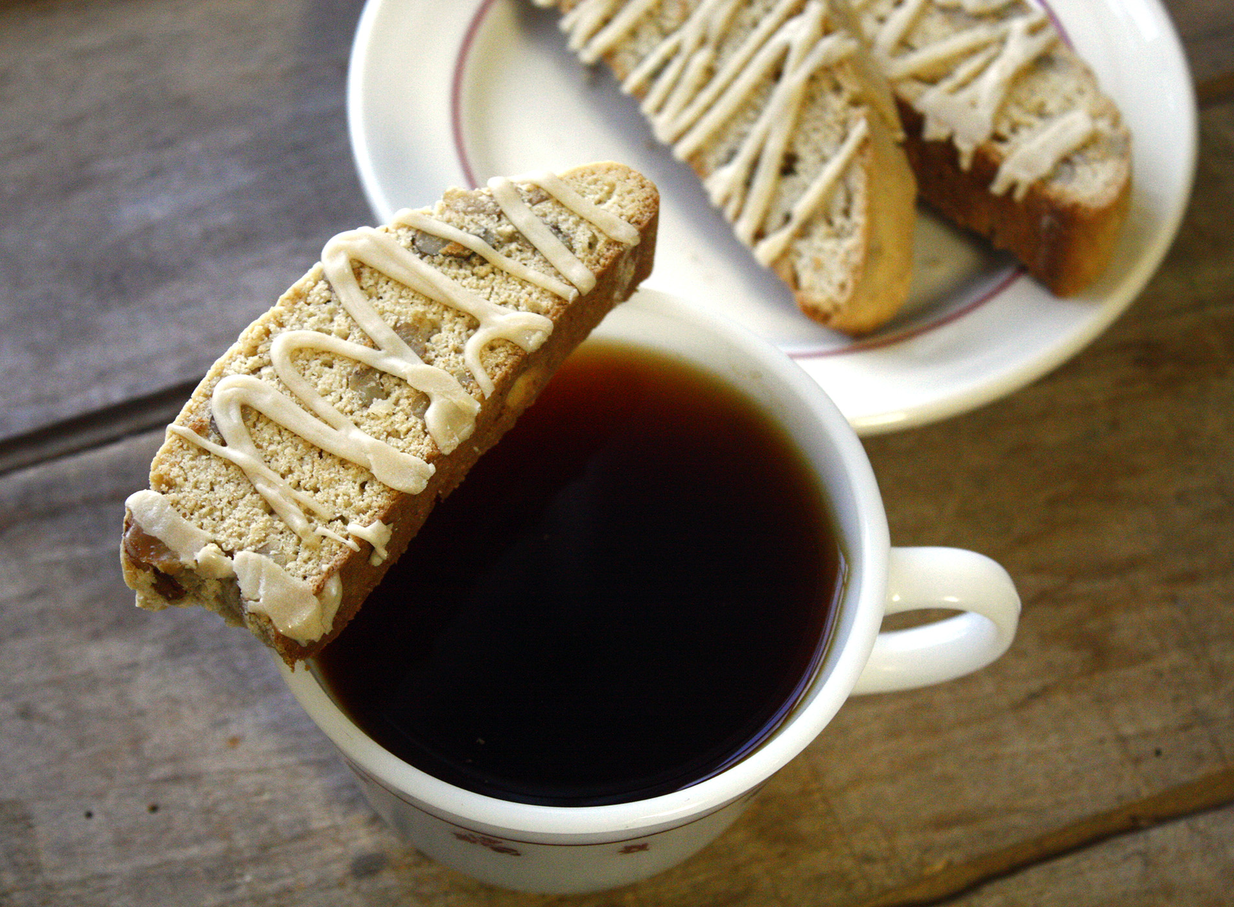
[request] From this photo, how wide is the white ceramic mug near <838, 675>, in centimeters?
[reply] Approximately 7.5 cm.
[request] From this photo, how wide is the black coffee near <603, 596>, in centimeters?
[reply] Approximately 7.5 cm.
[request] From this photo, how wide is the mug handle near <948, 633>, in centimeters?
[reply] Approximately 2.6 cm.
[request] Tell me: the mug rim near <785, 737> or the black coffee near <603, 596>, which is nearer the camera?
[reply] The mug rim, by the look of it.
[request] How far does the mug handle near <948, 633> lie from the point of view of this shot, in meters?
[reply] 0.244 m.
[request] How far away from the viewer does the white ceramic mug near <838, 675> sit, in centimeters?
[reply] Estimated at 21.7 cm.
